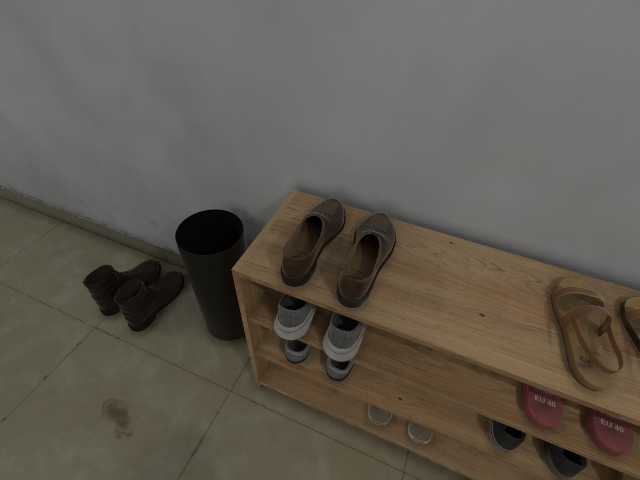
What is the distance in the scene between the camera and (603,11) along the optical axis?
0.539 meters

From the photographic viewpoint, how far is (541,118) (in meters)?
0.664

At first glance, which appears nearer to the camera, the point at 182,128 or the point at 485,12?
the point at 485,12

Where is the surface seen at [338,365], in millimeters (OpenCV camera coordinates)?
(53, 362, 1039)

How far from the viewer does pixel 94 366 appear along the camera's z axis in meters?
1.264

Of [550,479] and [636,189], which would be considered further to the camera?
[550,479]

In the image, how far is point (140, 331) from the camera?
1365 millimetres

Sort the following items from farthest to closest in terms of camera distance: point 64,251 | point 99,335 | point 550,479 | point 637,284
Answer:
point 64,251 → point 99,335 → point 550,479 → point 637,284

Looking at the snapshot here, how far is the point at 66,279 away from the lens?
4.995 feet

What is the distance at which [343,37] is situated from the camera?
27.82 inches

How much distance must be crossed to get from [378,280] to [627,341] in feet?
1.627

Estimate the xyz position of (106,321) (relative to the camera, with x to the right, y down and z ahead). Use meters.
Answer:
(-0.825, 0.315, 1.390)

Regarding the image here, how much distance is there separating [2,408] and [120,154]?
904 mm

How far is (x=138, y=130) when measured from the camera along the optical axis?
1122 mm

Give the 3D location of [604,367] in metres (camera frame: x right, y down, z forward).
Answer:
(0.472, 0.212, 0.597)

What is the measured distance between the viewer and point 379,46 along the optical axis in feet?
2.270

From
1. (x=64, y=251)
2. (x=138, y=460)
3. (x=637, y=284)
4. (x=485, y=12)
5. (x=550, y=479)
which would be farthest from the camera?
(x=64, y=251)

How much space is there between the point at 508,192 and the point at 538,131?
0.473 ft

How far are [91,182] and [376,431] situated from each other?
1399 mm

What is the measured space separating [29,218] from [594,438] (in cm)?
230.8

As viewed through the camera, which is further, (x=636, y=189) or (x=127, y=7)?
(x=127, y=7)

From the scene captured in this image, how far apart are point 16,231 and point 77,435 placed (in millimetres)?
1119

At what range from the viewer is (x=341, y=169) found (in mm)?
916
